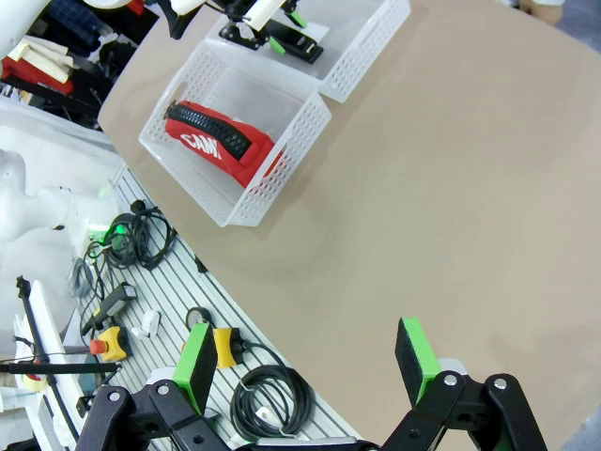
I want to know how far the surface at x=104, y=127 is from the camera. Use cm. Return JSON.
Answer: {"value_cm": 78.4}
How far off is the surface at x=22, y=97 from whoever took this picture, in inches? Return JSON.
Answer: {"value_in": 68.8}
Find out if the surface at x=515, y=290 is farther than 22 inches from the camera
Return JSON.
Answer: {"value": false}
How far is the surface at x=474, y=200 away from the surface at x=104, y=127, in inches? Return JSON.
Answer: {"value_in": 34.5}
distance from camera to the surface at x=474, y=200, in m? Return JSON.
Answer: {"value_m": 0.352}
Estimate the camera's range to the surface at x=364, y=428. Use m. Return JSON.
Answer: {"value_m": 0.364}
